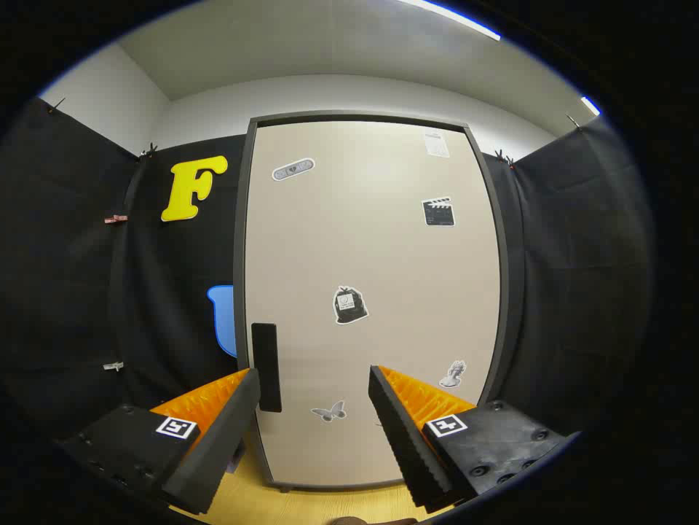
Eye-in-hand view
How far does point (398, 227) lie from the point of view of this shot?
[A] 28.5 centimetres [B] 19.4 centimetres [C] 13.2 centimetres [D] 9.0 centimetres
A

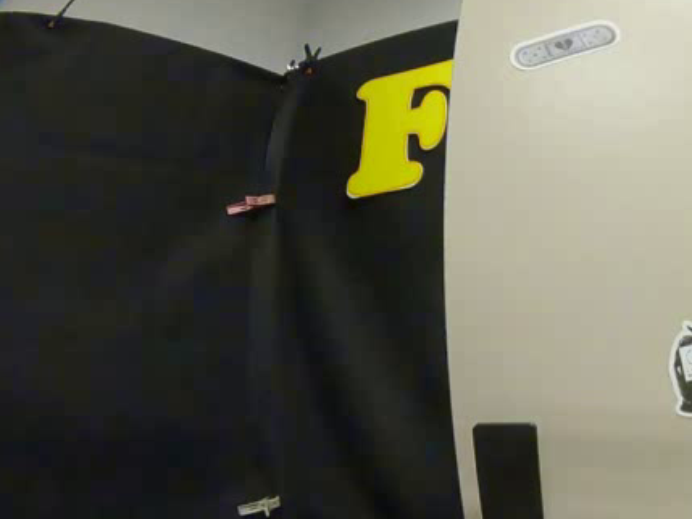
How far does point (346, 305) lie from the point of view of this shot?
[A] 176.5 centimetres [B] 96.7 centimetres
B

